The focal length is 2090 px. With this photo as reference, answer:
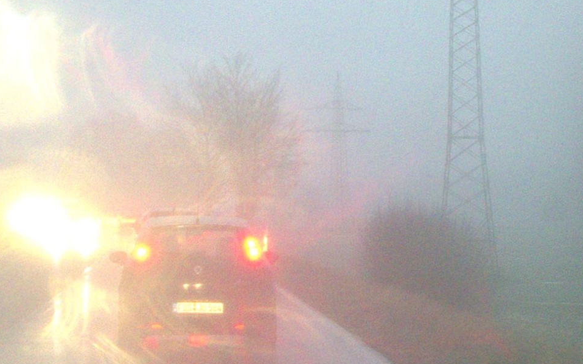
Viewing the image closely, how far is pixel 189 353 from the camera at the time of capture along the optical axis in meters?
20.7

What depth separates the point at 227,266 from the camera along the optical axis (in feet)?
67.9

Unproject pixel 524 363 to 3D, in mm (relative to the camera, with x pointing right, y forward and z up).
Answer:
(2180, 19565, -1689)

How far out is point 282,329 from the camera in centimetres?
2068

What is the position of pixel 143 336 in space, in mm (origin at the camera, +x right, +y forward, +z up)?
(-1468, 20601, -1523)

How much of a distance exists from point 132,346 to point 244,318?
1.15m

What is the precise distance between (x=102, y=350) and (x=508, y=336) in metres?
3.98

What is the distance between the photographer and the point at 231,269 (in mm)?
20691

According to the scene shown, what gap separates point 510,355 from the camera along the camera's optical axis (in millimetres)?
19493

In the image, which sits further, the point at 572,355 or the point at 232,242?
the point at 232,242

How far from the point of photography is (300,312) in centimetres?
2080

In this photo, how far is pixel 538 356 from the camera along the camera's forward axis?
64.1 ft

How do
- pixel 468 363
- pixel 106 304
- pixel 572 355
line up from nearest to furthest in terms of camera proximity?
pixel 572 355, pixel 468 363, pixel 106 304

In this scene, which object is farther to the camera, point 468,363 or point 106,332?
point 106,332

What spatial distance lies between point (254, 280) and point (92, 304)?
163cm

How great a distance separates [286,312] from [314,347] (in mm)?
450

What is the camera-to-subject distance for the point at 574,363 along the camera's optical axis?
1750 cm

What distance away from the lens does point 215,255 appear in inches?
819

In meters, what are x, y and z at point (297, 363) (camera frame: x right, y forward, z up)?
(0.06, 20.54, -1.77)

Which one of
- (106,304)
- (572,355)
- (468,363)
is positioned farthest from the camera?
(106,304)

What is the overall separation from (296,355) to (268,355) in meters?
0.30

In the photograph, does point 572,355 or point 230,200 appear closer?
point 572,355

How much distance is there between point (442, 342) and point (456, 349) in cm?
18
